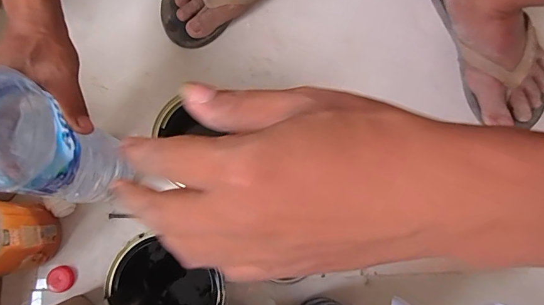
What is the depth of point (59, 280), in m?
0.468
